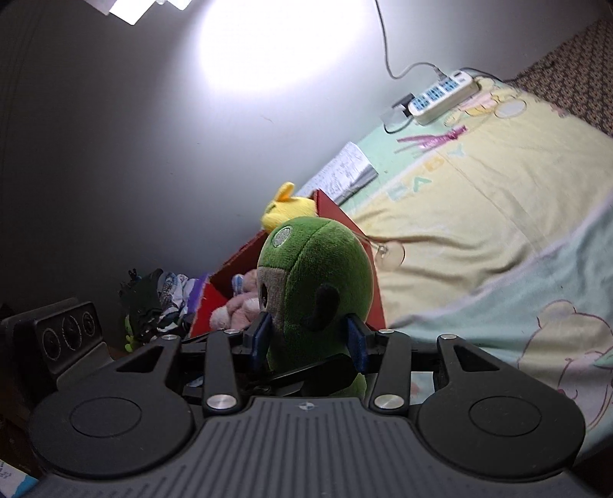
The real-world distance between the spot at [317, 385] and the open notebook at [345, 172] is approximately 23.0 inches.
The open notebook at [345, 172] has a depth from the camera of 25.2 inches.
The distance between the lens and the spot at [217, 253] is 38.6 inches.
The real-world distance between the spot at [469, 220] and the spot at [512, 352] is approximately 7.2 inches.
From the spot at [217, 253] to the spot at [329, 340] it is 36.2 inches.
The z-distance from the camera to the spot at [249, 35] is 21.4 inches.
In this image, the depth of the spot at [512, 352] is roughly 7.8 inches.
